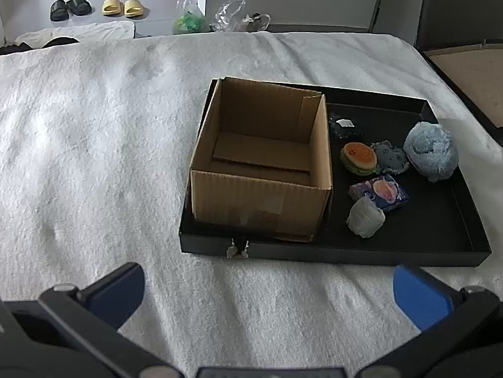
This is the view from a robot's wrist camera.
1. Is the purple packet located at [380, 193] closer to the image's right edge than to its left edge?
Yes
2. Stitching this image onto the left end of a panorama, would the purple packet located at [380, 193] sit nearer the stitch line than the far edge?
Yes
